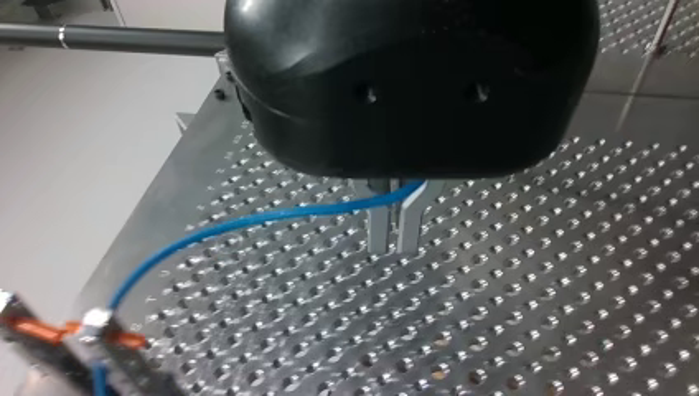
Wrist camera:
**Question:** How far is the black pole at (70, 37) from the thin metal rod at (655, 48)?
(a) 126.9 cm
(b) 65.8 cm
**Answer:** b

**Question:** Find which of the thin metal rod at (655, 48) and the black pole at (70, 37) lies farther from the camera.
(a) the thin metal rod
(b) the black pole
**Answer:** b

